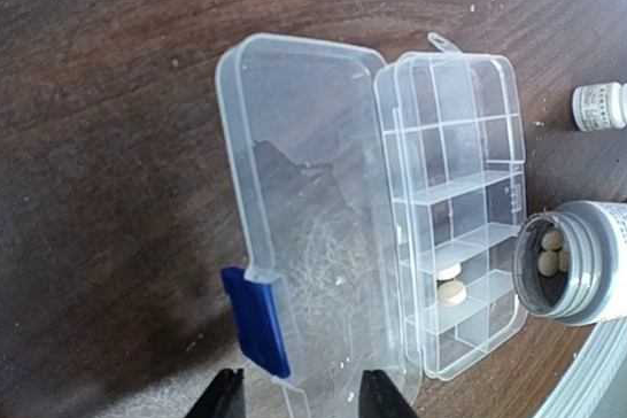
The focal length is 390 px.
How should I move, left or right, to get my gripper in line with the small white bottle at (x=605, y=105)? From what I can see, right.
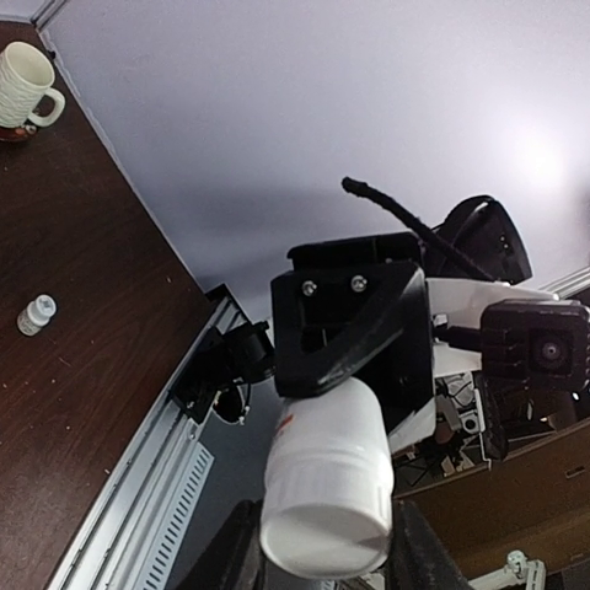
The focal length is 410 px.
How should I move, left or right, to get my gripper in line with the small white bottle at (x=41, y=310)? From what I can see, left.
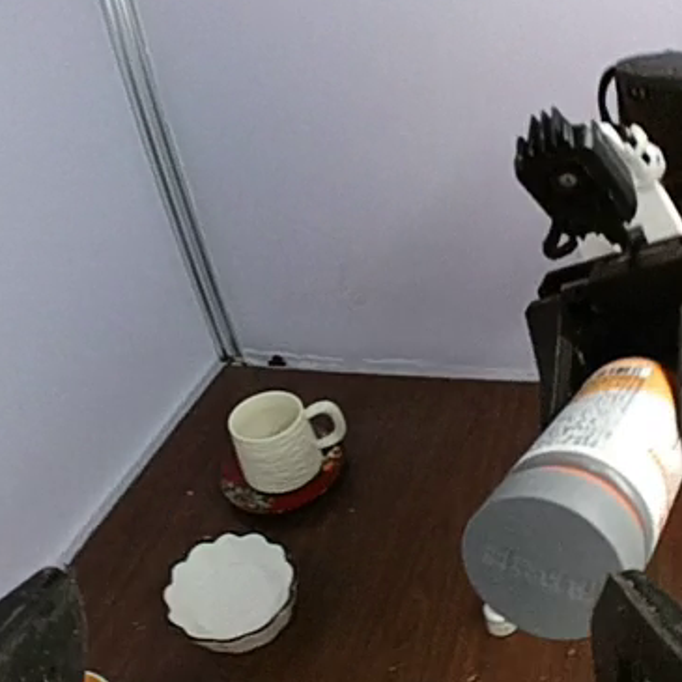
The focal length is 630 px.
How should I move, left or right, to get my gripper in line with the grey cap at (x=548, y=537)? From what I can see, right.
